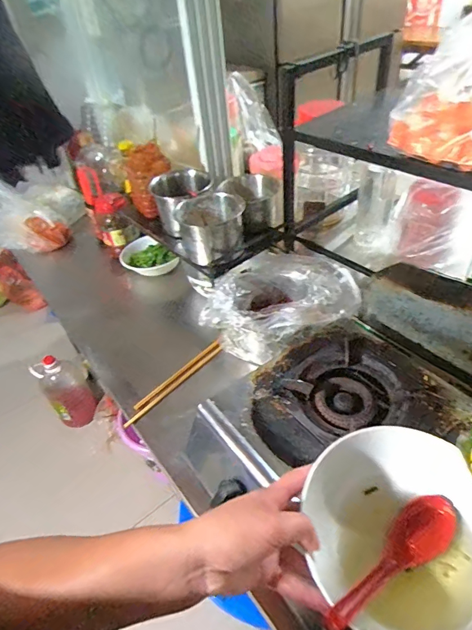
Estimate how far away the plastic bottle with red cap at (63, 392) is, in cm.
159.9
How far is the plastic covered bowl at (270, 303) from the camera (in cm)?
79.2
